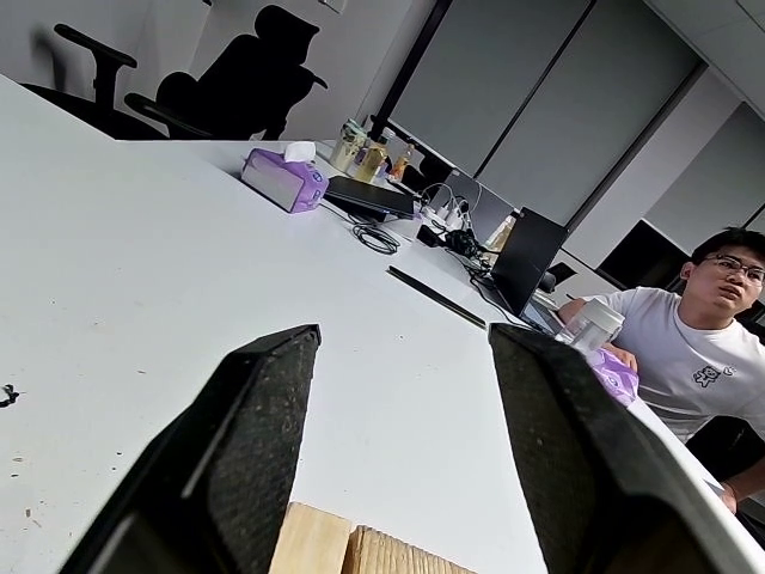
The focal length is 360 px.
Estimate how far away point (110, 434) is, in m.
0.17
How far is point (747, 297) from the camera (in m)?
0.93
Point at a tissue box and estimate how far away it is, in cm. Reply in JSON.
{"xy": [293, 184], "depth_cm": 54.2}
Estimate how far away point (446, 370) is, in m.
0.43
